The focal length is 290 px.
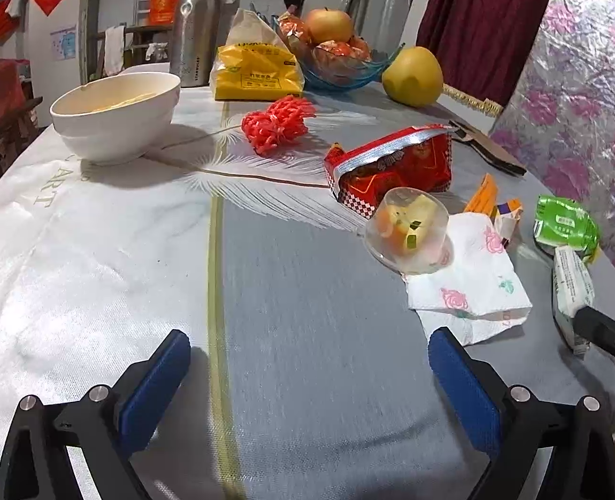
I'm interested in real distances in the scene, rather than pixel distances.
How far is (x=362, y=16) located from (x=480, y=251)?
194.6 centimetres

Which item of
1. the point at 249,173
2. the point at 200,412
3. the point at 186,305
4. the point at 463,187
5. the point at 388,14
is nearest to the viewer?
the point at 200,412

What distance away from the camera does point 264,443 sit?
0.092 meters

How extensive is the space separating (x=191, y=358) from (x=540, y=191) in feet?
1.738

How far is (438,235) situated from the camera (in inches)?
6.64

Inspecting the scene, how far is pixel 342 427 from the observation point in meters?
0.102

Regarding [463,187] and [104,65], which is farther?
[104,65]

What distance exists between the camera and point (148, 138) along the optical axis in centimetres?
19.1

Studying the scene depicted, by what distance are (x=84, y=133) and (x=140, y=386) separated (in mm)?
177

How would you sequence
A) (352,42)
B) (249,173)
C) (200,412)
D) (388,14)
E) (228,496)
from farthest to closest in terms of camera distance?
1. (388,14)
2. (352,42)
3. (249,173)
4. (200,412)
5. (228,496)

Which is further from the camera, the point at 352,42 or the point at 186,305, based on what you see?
the point at 352,42

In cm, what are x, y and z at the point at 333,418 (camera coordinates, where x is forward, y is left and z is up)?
(10.4, -1.1, -6.8)

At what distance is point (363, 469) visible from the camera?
0.295 ft

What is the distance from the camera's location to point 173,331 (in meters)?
0.104

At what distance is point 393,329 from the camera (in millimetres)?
142

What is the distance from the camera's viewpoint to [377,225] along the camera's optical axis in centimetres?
17.4

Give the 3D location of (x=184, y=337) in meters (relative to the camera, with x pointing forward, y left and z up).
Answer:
(0.105, 0.049, -0.034)

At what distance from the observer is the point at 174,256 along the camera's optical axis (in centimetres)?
14.7

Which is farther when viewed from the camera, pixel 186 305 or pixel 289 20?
pixel 289 20

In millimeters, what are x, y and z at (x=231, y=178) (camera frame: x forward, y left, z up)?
(207, 56, 53)

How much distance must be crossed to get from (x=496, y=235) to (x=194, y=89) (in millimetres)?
414

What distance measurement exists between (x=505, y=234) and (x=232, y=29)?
0.394 m

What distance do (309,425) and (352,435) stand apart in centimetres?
1.8
